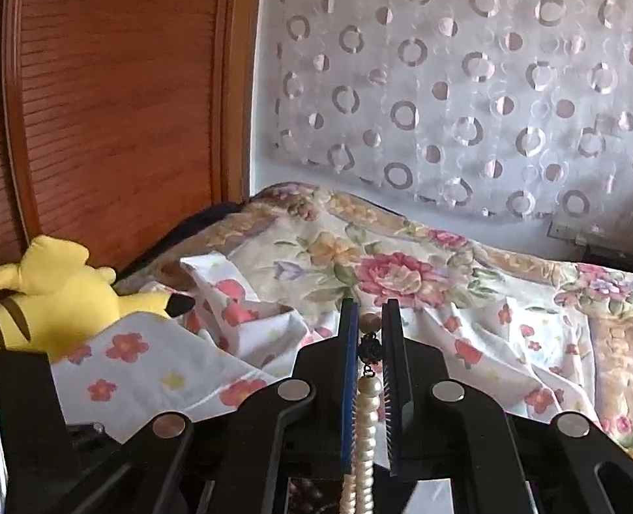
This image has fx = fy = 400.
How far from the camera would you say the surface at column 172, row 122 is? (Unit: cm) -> 105.0
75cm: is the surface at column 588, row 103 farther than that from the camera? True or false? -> true
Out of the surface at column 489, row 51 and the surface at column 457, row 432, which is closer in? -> surface at column 457, row 432
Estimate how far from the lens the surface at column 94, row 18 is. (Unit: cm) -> 68.2
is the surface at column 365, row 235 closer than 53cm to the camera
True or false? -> false
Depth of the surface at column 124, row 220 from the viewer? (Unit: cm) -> 99.9
